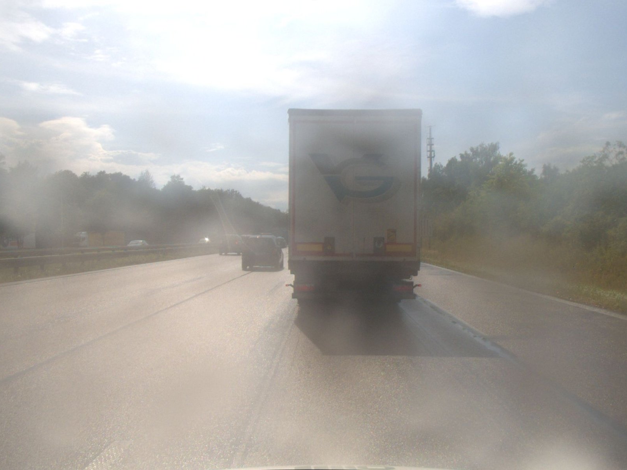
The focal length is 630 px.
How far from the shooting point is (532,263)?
36.1 m

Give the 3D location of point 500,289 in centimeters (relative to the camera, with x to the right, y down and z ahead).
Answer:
(555, 154, 1883)

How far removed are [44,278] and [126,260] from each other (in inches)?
389

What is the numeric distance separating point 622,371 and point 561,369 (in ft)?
2.21

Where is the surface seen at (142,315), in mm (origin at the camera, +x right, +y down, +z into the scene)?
(-3195, 1434, 11827)

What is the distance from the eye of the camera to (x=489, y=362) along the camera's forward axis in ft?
25.6

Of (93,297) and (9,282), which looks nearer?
(93,297)

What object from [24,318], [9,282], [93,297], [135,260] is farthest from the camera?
[135,260]

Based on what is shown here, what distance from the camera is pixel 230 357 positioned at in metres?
8.15

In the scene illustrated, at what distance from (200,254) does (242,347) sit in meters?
41.8

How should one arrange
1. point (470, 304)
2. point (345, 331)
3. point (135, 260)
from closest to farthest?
point (345, 331)
point (470, 304)
point (135, 260)

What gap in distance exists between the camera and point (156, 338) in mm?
9290

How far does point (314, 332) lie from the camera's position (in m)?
10.1

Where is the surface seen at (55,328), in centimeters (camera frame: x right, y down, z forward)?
(-422, 146, 1034)

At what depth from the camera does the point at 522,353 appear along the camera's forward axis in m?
8.40

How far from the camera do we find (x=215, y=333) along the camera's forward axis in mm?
10049

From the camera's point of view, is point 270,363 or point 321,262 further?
point 321,262

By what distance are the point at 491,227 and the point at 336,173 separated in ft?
153

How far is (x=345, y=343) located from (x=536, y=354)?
258cm

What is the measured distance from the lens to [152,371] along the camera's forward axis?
275 inches

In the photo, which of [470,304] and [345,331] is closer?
[345,331]

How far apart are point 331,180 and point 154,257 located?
88.4 ft

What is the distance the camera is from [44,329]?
33.4 ft
